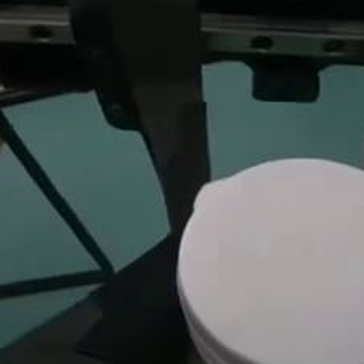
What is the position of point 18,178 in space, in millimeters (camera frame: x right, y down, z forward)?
(-144, -3, 490)

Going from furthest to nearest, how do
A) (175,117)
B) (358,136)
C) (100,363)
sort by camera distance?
(358,136) → (175,117) → (100,363)

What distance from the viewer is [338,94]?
0.428 m

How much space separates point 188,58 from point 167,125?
0.053ft

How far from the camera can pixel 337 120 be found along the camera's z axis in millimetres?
406

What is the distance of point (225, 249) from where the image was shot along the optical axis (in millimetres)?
76

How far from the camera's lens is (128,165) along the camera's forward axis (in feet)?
1.484

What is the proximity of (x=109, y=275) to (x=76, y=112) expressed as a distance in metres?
0.217

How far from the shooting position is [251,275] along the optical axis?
0.073 metres

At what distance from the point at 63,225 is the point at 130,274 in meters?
0.351

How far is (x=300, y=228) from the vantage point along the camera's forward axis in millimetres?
76

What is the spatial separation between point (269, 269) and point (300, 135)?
351 millimetres

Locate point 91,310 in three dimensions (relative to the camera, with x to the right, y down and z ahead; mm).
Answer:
(-12, 17, 74)

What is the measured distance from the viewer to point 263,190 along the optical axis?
0.082 m

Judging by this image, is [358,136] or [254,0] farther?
[358,136]

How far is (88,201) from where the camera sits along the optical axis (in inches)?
17.22

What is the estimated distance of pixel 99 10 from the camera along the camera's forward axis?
11.8 centimetres

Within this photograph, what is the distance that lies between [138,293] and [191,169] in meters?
0.050

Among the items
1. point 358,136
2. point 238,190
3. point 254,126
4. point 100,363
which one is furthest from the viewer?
point 254,126

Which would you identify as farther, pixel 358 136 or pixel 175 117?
pixel 358 136

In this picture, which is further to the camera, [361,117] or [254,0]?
[361,117]

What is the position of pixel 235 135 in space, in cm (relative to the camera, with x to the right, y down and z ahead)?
(4.6, -3.9, 43.5)

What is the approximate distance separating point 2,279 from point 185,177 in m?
0.322
